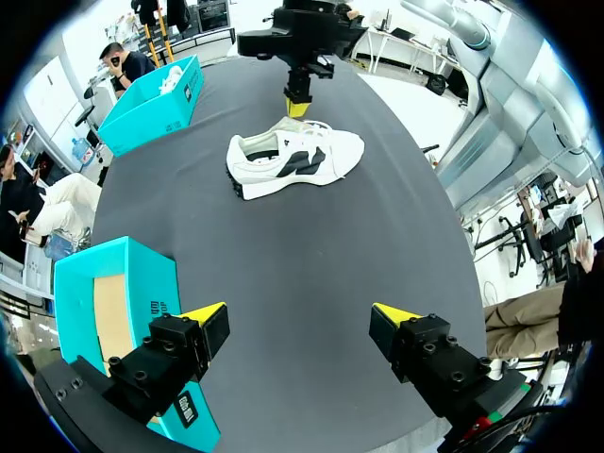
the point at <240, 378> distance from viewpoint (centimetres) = 25.8
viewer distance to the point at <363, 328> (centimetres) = 30.3
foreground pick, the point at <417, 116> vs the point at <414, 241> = point at <414, 241>
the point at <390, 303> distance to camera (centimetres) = 32.0
